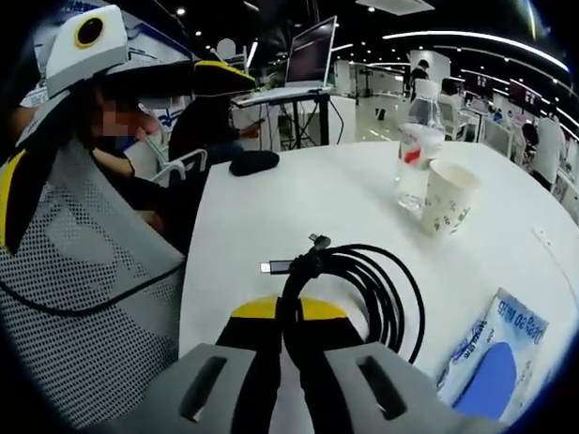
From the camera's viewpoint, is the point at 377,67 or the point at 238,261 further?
the point at 377,67

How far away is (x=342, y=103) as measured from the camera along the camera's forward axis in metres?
1.628

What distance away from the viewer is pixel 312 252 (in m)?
0.139

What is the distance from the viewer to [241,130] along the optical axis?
1469 millimetres

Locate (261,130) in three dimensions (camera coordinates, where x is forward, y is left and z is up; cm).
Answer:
(154.3, 23.6, 72.3)

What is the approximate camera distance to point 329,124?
1773mm

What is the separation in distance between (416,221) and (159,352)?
320 millimetres

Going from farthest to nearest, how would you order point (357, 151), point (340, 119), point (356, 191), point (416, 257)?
1. point (340, 119)
2. point (357, 151)
3. point (356, 191)
4. point (416, 257)

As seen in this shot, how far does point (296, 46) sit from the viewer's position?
0.576 m

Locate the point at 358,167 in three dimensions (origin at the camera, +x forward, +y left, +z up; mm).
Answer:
(359, -132, 96)

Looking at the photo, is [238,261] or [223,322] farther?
[238,261]

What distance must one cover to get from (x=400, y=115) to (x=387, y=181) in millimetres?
4275

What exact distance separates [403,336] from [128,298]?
22.4 centimetres

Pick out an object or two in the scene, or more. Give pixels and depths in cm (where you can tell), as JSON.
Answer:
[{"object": "grey mesh chair", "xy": [69, 301]}, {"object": "coiled black cable", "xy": [361, 282]}, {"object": "stand", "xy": [324, 119], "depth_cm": 69.9}, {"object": "white table", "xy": [295, 198], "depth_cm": 28.6}]

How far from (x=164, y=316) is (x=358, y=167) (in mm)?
383

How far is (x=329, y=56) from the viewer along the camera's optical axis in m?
0.399

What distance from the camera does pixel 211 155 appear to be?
1224 millimetres

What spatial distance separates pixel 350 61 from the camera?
3987mm
